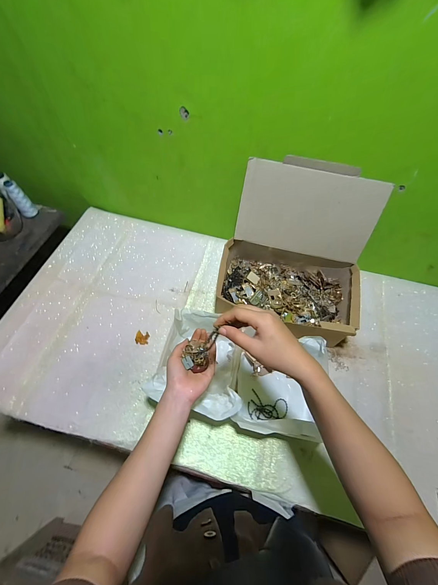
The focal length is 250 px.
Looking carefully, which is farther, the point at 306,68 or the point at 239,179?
the point at 239,179

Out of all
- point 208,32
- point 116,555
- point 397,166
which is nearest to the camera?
point 116,555

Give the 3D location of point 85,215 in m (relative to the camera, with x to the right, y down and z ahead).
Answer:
(-0.430, -0.248, 0.796)

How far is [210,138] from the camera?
535 mm

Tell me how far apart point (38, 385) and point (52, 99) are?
64.5 centimetres

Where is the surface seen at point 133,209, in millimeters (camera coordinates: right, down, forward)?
(-273, -265, 788)

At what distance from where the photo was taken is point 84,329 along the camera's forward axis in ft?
2.04

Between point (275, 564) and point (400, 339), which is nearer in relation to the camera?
point (275, 564)

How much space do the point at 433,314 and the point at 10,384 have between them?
1.06m

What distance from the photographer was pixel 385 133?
1.467 ft

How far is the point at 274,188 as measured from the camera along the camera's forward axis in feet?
1.86

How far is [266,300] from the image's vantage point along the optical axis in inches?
24.30

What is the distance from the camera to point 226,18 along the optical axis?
389mm

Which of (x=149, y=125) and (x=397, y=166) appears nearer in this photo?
(x=397, y=166)

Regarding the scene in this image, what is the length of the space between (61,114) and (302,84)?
1.783 ft

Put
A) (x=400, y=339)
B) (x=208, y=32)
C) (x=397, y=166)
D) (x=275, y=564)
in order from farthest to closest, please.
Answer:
(x=400, y=339)
(x=397, y=166)
(x=208, y=32)
(x=275, y=564)

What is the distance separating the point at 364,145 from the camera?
470 mm

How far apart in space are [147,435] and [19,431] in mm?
1147

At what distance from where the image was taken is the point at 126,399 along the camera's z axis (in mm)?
543

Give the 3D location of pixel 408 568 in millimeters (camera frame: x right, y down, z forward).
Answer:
(168, 243, 214)

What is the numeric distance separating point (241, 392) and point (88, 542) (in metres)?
0.34

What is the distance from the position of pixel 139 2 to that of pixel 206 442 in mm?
781

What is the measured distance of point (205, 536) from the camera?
25.6 centimetres
